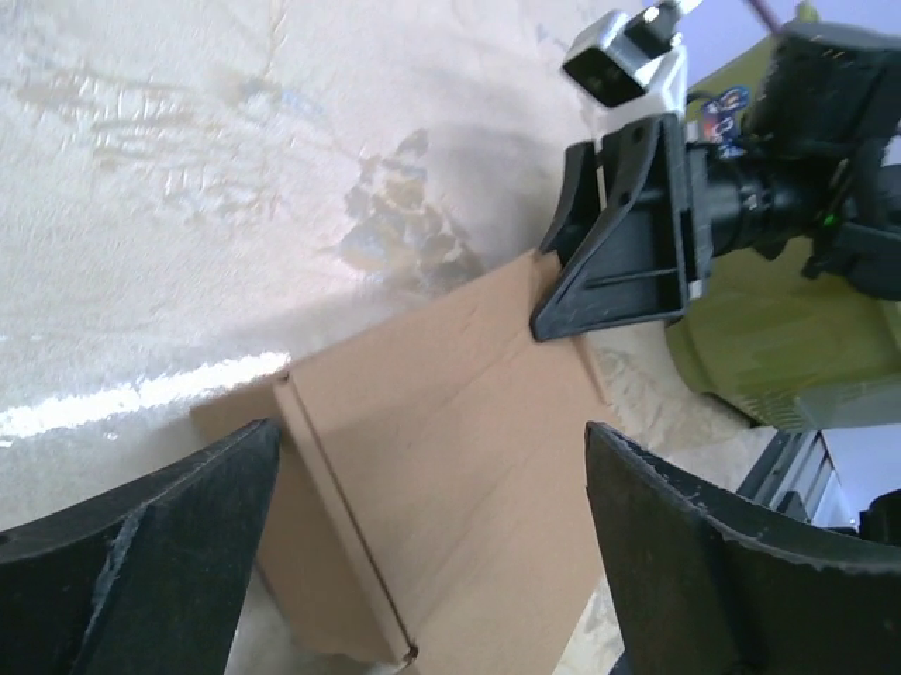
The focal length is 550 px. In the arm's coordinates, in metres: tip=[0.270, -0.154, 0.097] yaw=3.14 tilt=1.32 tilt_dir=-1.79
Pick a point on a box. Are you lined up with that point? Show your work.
Box: at (430, 544)
Where the gripper would land if it went straight down: (364, 450)
Gap right in the image ≈ 0.031 m
Gap up in the image ≈ -0.026 m
Image right, in the arm's axes = (cos(yaw), sin(yaw)) = (cos(3.14), sin(3.14)) = (-1.000, 0.002)
Image up, in the arm's axes = (-sin(yaw), cos(yaw)) = (-0.002, -1.000)
Move = gap right × image right + gap up × image up = 0.031 × (-1.000, 0.002) + (-0.026) × (-0.002, -1.000) = (-0.031, 0.026) m
Goal = tip + move = (0.270, -0.154) + (-0.031, 0.026) = (0.239, -0.128) m
Length of the move = √((-0.031)² + 0.026²) = 0.040 m
Lined up (within 0.02 m)? 0.040 ≥ 0.02, so no
